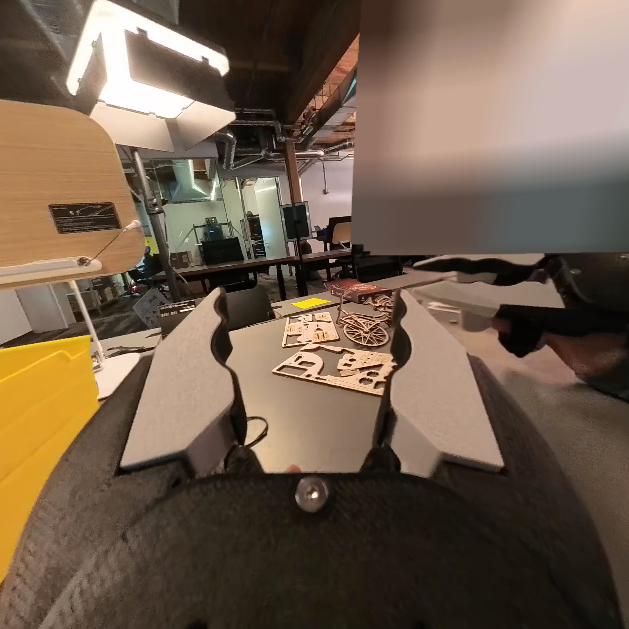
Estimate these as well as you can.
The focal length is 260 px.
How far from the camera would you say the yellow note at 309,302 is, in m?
roughly 0.691 m

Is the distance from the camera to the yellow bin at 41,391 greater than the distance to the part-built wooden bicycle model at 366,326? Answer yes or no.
no

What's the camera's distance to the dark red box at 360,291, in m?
roughly 0.641 m

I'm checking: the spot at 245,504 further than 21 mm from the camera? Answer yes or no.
yes

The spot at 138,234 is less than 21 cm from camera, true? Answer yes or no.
no

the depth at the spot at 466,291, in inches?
roughly 8.3 in

